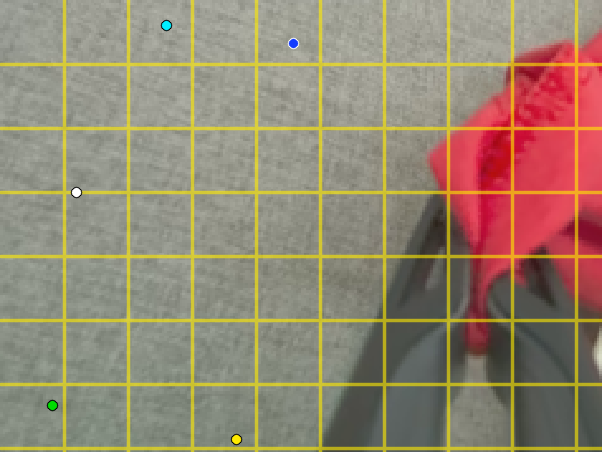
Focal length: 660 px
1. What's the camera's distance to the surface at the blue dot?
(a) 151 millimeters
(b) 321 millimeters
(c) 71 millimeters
a
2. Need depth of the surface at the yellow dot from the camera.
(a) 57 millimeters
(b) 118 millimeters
b
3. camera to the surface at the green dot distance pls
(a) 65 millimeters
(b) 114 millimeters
b
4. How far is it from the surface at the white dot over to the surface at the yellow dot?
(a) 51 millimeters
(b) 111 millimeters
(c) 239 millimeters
a
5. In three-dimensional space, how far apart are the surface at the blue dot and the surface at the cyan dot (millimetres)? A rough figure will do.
27 millimeters
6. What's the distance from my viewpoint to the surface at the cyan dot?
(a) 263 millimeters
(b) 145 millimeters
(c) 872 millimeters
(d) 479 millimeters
b
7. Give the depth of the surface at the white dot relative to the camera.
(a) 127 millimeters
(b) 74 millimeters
a
